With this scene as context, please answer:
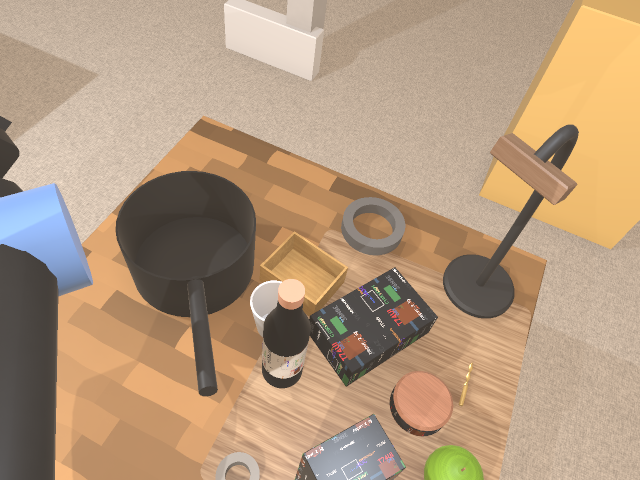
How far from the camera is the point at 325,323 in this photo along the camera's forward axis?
763mm

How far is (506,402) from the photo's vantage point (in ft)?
2.565

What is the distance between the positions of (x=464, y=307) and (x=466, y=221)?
1183 mm

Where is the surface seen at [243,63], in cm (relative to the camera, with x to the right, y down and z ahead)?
(-34.5, -79.5, 237.7)

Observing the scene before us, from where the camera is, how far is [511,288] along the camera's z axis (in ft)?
2.883

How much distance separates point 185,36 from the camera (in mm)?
2447

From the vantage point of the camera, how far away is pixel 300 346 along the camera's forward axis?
653mm

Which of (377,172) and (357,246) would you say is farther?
(377,172)

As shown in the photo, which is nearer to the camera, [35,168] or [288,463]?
[288,463]

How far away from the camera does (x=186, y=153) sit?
100.3 cm

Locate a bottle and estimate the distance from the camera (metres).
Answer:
(286,337), 0.635 metres

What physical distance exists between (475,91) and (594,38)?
986mm

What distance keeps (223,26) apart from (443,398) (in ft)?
7.429

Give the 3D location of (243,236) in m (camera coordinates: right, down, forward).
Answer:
(-0.130, -0.006, 0.897)

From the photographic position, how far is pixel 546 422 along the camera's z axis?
1561 mm

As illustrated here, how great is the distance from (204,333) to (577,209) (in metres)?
1.659

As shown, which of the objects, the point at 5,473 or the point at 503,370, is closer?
the point at 5,473

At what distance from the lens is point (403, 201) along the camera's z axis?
38.98 inches
